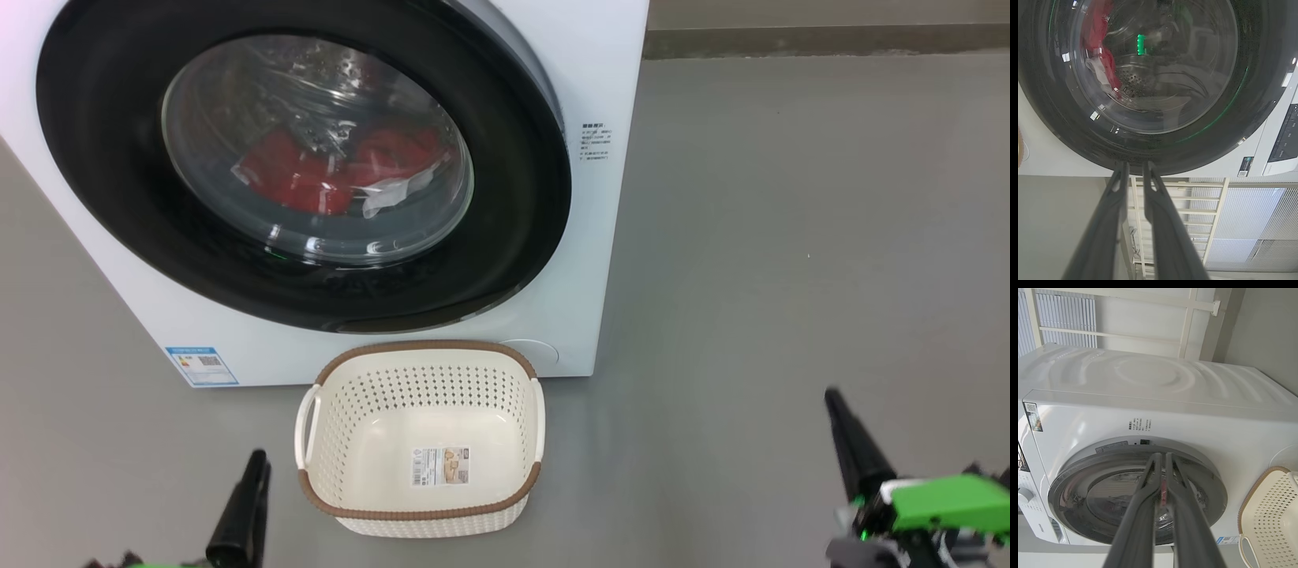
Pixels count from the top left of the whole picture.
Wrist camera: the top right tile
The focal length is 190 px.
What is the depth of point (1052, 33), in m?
0.351
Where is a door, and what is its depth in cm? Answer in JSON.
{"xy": [1042, 97], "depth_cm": 39.6}
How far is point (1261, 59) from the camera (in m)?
0.323
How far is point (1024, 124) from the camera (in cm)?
48.9
